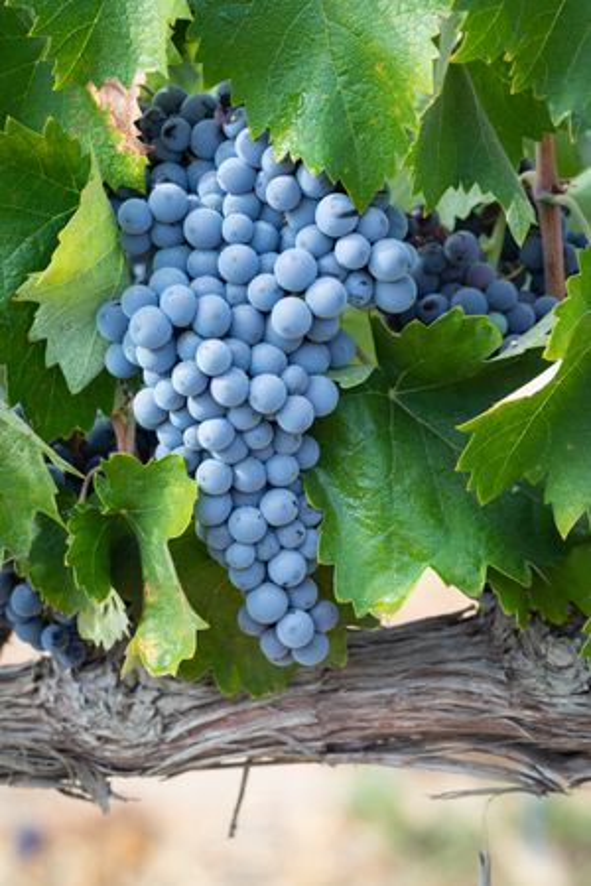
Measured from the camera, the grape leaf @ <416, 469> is 85.5cm away.
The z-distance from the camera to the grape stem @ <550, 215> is 94.6cm.
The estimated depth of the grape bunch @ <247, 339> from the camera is 82.2cm.
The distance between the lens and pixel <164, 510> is 82.5cm.
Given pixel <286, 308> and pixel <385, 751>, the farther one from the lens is pixel <385, 751>.
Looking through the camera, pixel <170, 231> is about 83.5cm away.
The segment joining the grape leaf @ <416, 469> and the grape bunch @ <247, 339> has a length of 8.5cm.
